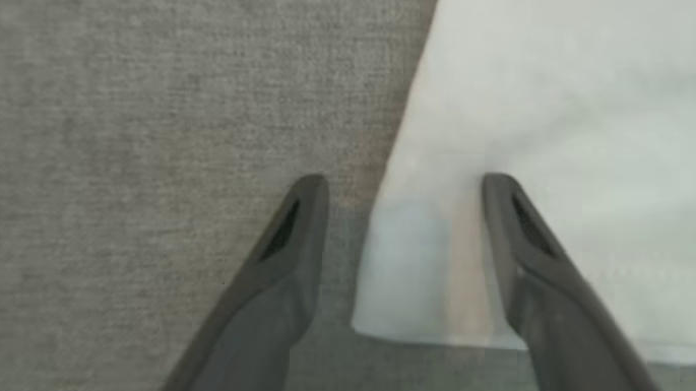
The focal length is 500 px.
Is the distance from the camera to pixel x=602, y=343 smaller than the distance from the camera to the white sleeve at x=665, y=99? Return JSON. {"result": true}
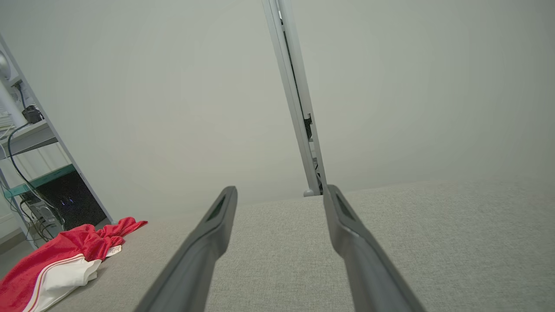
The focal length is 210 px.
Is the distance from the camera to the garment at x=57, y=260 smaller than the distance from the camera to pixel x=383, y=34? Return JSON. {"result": true}
